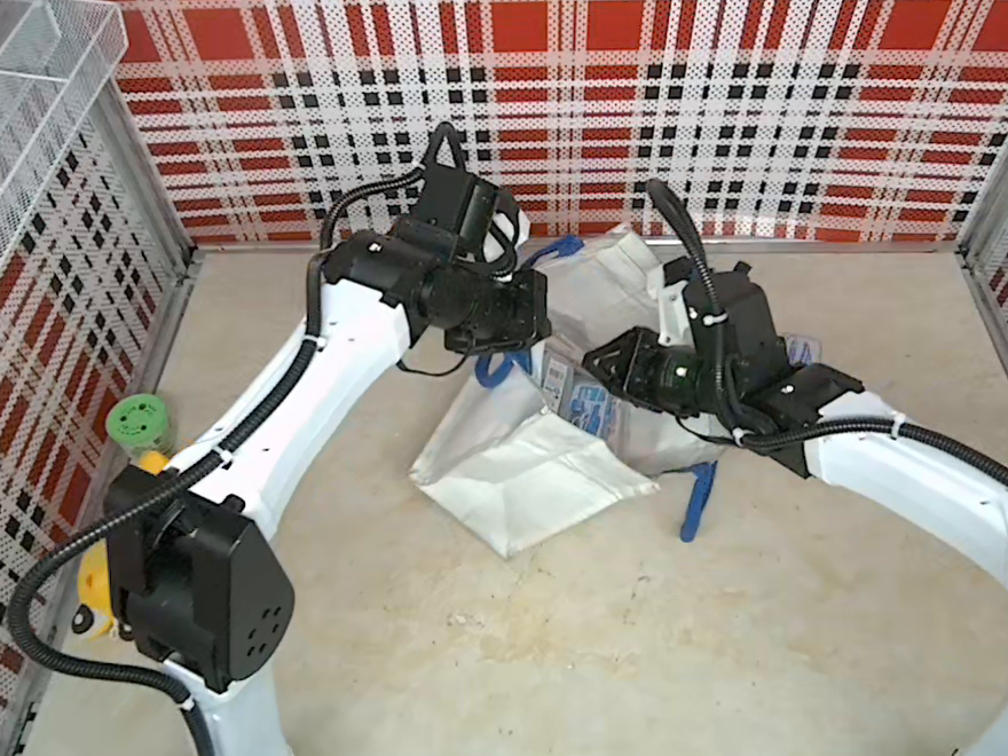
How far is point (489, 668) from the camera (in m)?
0.858
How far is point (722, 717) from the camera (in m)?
0.829
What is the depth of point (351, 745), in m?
0.819
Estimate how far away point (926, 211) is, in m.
1.235
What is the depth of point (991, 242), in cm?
122.0
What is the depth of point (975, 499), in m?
0.510
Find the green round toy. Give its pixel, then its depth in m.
(139, 420), 0.995 m
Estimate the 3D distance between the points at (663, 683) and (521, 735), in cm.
15.1
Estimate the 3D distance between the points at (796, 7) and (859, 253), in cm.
42.3
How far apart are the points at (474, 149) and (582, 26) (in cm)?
23.7
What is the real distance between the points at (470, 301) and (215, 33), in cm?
56.3
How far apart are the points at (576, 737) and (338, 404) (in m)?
0.468
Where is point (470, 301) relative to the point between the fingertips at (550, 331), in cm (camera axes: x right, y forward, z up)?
-6.7, -14.6, 2.5
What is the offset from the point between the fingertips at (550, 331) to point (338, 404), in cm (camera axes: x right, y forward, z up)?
-14.1, -29.2, -4.7
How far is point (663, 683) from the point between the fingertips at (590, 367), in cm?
32.9
